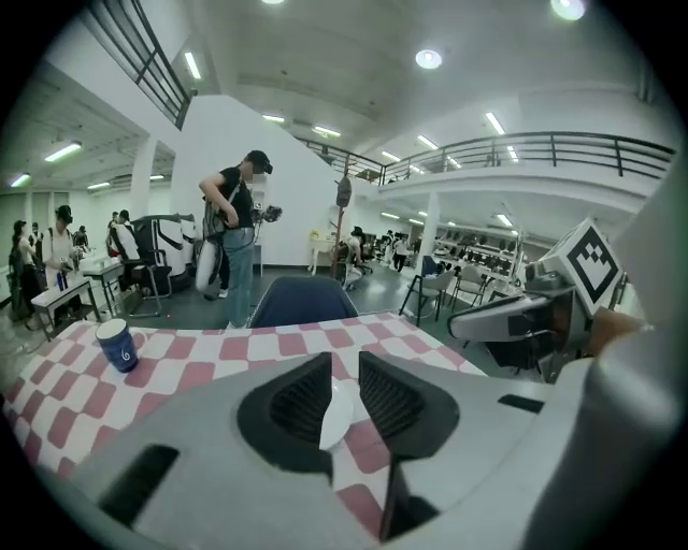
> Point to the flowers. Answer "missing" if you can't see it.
missing
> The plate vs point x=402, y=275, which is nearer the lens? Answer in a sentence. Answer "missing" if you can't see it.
Between the plate and point x=402, y=275, the lens is nearest to the plate.
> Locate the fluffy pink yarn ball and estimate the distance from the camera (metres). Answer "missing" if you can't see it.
missing
